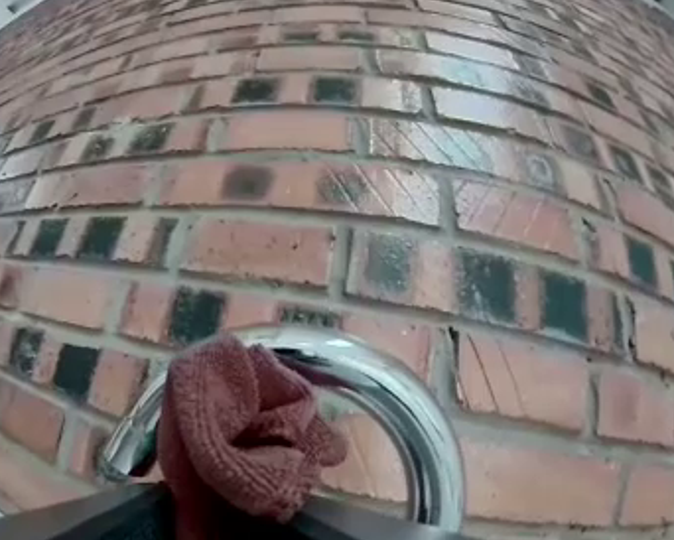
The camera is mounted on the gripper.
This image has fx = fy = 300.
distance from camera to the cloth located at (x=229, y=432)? 6.6 cm
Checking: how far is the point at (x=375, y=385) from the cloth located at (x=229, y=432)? 5.6 cm
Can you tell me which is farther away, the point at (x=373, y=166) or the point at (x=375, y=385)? the point at (x=373, y=166)
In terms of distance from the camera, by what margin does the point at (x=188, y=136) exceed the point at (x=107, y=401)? 10.6 cm
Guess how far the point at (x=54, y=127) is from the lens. 28.9 cm
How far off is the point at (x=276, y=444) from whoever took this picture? 7.2 cm
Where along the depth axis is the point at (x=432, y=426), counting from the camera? 10.2 cm
